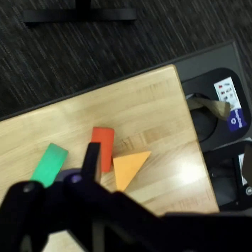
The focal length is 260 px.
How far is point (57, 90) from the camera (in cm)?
145.7
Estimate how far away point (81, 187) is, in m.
0.11
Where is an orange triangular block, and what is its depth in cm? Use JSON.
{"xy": [129, 168], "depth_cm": 47.2}
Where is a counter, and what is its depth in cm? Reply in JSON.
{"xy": [146, 94], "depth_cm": 50.8}
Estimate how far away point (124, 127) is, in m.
0.51
